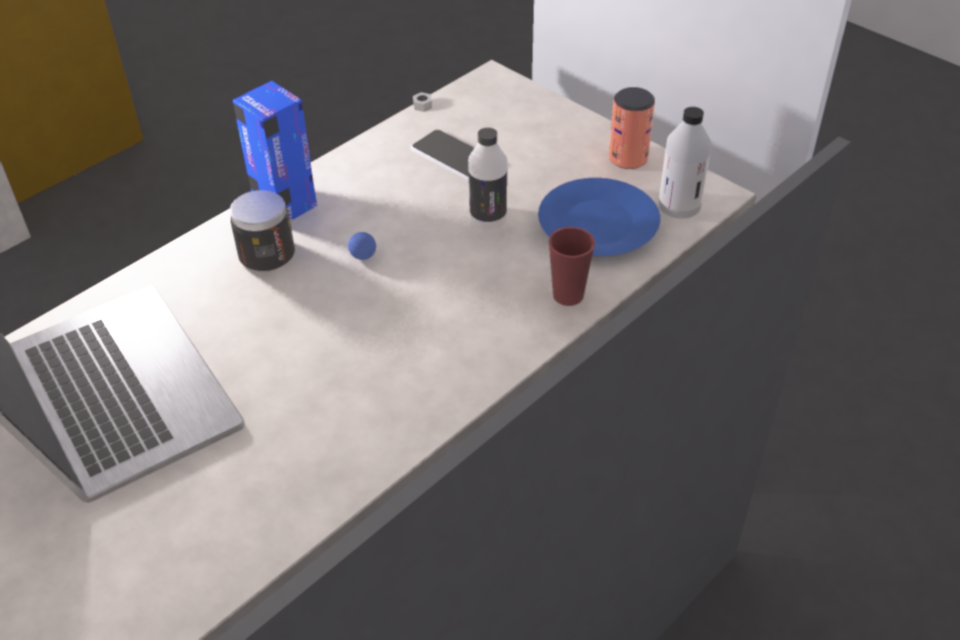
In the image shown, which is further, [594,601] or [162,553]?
[594,601]

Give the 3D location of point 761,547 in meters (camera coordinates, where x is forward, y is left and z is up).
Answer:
(2.369, -0.615, -0.497)

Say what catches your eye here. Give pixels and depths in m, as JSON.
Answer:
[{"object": "plate", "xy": [602, 213], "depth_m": 1.716}, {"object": "nut", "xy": [422, 102], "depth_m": 1.919}]

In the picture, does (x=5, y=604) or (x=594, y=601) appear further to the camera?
(x=594, y=601)

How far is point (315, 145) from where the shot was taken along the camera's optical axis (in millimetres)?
3438

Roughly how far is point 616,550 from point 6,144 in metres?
2.275

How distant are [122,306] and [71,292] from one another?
152.7 centimetres

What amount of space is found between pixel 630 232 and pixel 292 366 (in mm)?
563

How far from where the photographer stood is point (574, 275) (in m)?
1.524

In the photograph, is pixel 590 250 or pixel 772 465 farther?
pixel 772 465

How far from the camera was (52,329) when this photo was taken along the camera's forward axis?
5.040ft

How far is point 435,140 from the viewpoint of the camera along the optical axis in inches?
72.94

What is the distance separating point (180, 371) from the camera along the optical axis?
4.844ft

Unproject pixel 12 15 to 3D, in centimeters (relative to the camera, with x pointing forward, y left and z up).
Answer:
(294.0, 126.7, 82.5)

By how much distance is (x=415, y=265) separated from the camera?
5.383 feet

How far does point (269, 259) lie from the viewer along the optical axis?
5.294 ft

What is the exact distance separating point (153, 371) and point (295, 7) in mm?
2872

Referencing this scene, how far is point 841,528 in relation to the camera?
2402 mm
